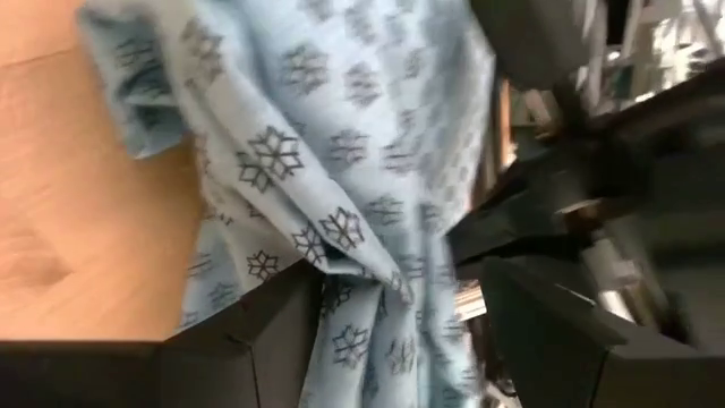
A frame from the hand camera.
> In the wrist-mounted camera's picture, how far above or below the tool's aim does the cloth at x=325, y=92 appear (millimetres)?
51 mm up
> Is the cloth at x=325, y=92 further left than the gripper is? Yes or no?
yes
